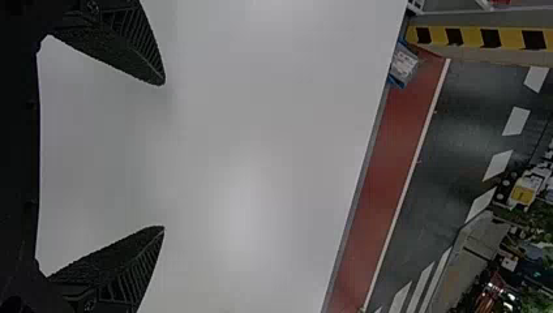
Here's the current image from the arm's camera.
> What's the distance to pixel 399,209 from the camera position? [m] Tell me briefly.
Roughly 2.81m from the viewpoint.
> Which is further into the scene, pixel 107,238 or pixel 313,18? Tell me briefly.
The farther one is pixel 313,18.
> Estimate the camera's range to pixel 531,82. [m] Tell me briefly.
Roughly 5.37m.
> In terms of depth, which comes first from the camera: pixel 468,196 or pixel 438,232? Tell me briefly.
I'd say pixel 438,232.
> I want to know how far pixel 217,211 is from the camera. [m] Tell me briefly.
0.30m.
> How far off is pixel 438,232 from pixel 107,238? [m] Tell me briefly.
approx 5.03m
